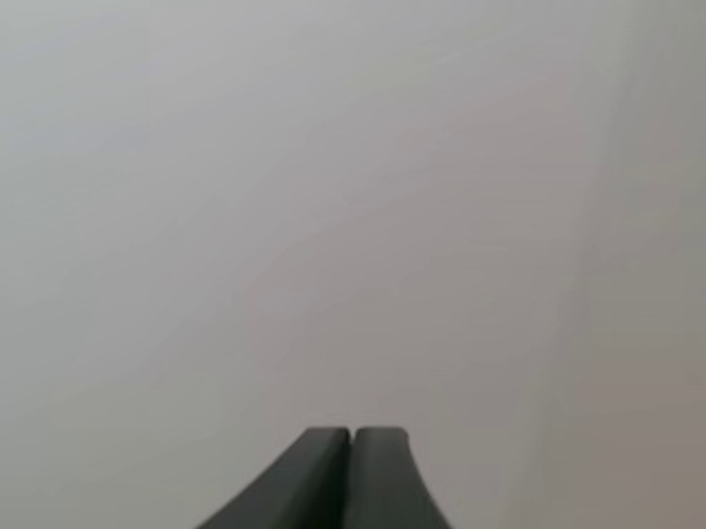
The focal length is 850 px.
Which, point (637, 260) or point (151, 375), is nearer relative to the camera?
point (151, 375)

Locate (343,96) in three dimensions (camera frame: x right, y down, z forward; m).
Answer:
(-0.005, -0.094, 0.478)

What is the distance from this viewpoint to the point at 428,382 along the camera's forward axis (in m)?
0.52

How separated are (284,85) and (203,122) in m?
0.05

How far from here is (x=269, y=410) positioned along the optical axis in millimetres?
501

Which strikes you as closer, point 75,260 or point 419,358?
point 75,260

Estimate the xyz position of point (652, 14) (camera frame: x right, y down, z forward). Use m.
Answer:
(0.190, -0.159, 0.518)

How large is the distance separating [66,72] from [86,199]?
0.06 metres

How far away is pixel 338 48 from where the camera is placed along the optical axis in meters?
0.47

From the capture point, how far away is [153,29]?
44.7 centimetres

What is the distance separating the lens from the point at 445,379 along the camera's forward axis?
1.728 ft

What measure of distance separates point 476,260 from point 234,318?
0.488 ft

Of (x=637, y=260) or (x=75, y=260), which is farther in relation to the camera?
(x=637, y=260)

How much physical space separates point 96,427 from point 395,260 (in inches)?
7.45

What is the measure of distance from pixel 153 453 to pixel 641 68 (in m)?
0.38

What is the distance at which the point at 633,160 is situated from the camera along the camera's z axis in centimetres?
53.3

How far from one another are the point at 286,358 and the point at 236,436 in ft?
0.17

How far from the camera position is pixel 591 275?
540 millimetres

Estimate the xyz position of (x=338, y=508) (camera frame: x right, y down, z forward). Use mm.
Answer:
(-2, 30, 105)

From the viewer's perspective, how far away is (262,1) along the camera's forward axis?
45.8cm

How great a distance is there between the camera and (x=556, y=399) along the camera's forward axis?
550 millimetres
